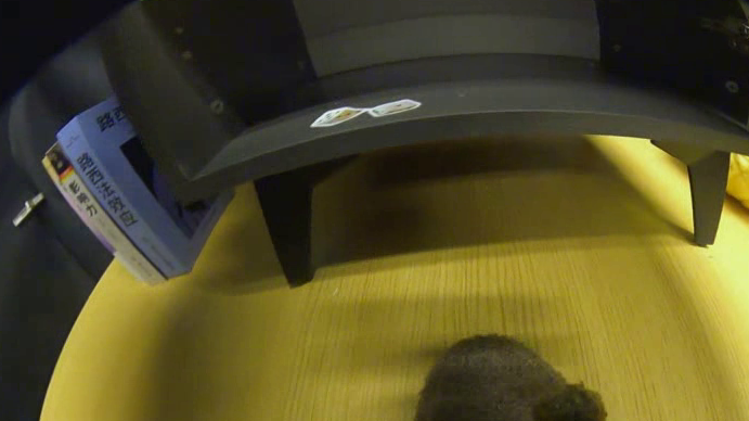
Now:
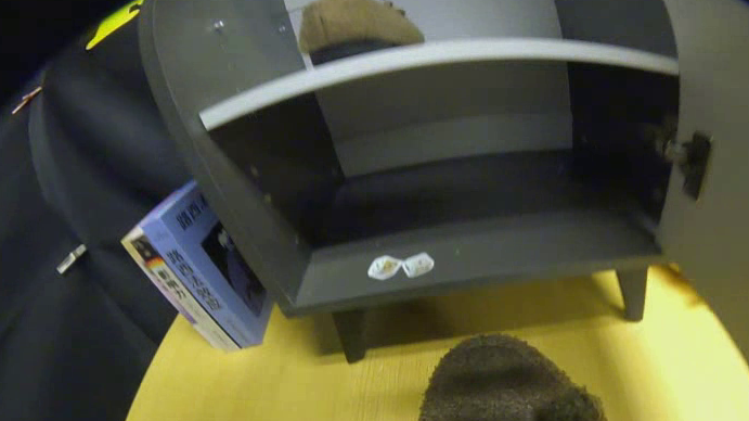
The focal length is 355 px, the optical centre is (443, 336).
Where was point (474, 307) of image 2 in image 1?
[475, 211]
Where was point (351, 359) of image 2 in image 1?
[295, 282]
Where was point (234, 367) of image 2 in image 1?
[160, 302]
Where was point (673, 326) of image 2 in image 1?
[746, 257]
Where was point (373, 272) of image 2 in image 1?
[320, 123]
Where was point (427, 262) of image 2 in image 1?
[410, 104]
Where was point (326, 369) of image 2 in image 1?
[262, 296]
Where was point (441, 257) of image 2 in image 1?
[431, 100]
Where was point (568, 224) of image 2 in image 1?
[618, 91]
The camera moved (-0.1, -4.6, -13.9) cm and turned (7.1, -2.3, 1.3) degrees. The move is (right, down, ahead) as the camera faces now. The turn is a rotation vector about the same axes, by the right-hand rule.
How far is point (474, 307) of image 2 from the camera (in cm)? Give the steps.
Same point in image 1: (475, 211)
Lens distortion: too large to triangulate
Depth ≈ 43.5 cm
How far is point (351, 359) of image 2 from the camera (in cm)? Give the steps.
Same point in image 1: (295, 282)
Lens distortion: too large to triangulate
Depth ≈ 40.5 cm
